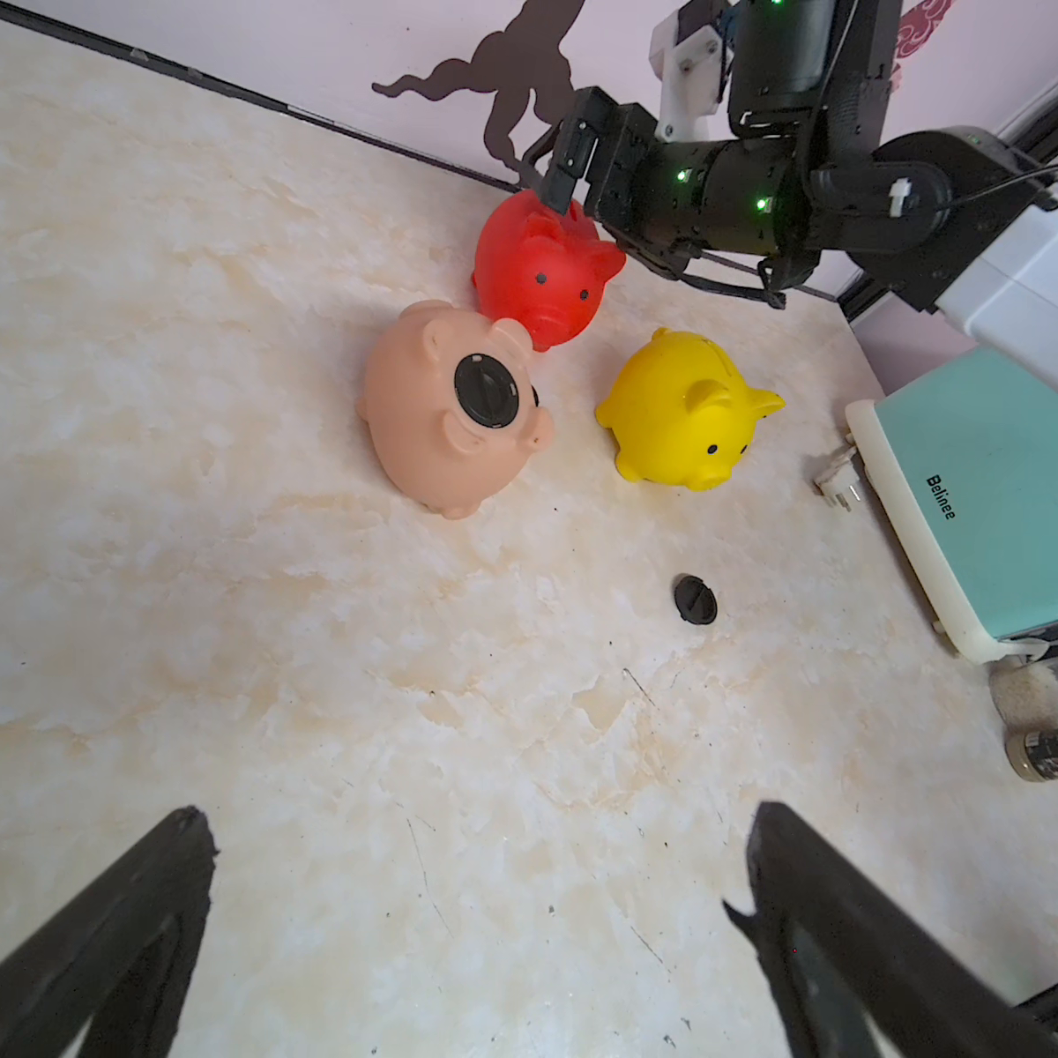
Q1. Approaching the peach-pink piggy bank at (x=458, y=424) to sweep it over to the yellow piggy bank at (x=681, y=409): come at it from the left or right, in camera terms?
A1. left

Q2. If the picture were rotated 90 degrees to the left, would the peach-pink piggy bank at (x=458, y=424) sit below or above the yellow piggy bank at (x=681, y=409)?
A2. below

